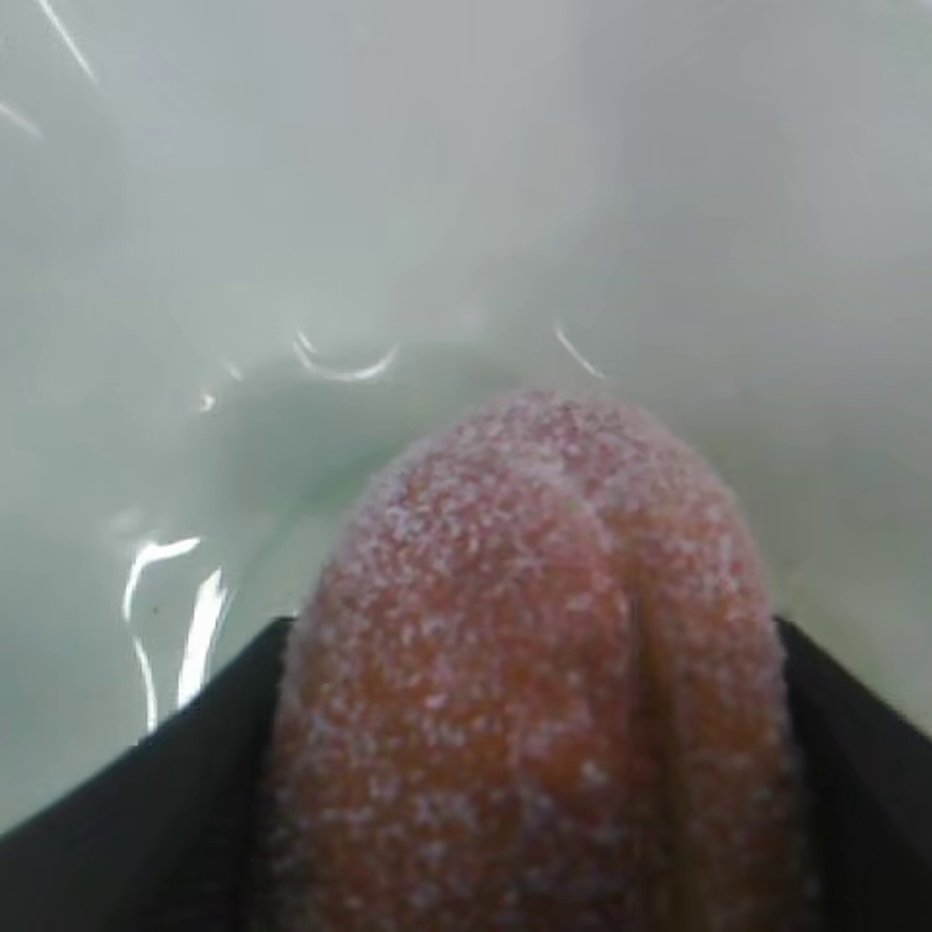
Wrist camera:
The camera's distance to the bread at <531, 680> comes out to 0.08 m.
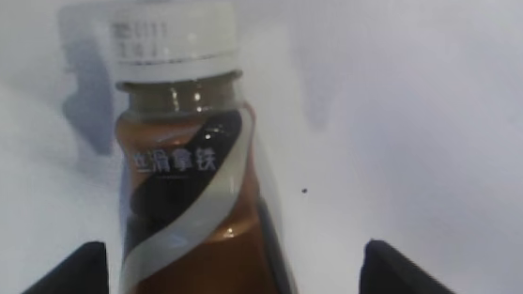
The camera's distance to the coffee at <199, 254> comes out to 0.12 m.
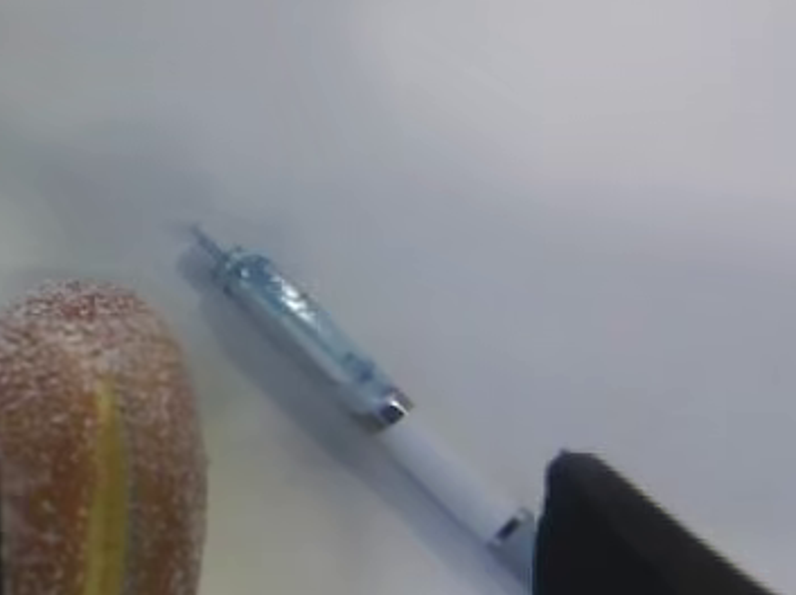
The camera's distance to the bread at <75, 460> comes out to 0.18 m.
